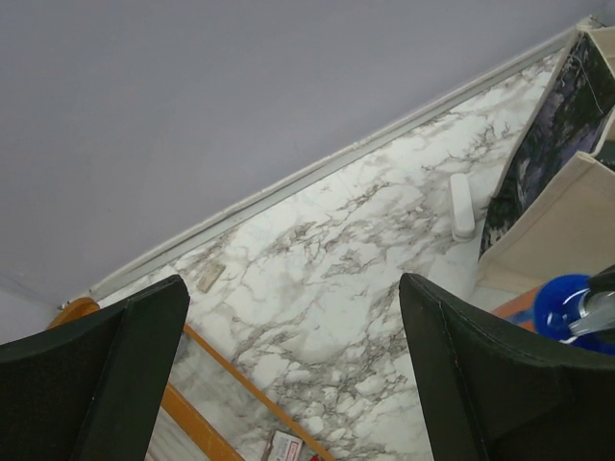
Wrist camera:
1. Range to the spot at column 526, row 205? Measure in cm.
41.8 centimeters.
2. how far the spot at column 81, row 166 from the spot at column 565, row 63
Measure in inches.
22.1 inches.
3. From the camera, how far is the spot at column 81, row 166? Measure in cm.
49.1 centimeters.
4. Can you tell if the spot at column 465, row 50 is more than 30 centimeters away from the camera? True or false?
True.
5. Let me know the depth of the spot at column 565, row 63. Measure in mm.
346 millimeters.
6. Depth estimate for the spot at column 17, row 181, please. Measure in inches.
18.4 inches.
